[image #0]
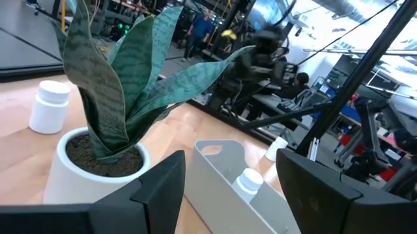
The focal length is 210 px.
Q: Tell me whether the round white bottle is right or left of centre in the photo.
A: Left
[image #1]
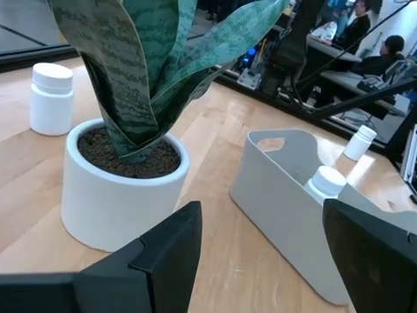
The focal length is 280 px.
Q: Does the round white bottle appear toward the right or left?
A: Left
